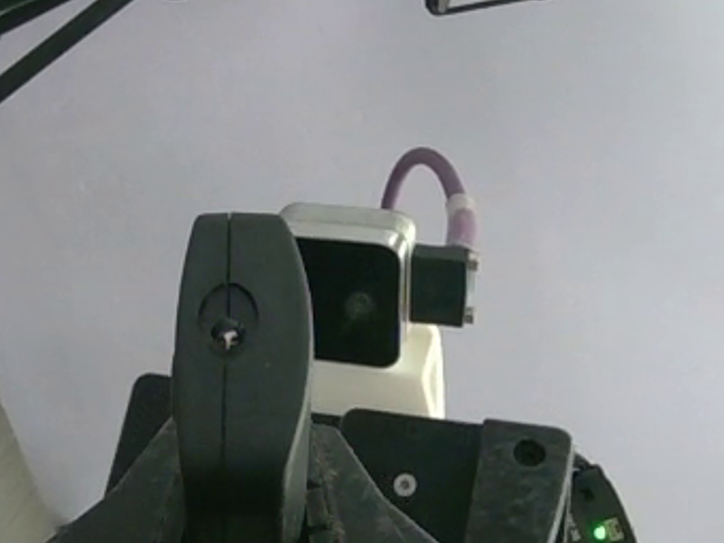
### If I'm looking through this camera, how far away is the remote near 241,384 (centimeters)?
8.8 cm

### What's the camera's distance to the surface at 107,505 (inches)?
3.9 in

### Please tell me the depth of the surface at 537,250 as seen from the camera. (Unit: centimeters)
83.3 cm

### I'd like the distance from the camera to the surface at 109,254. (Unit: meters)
0.813 m

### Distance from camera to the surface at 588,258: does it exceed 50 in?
no

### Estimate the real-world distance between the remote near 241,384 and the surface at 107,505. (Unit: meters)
0.024 m

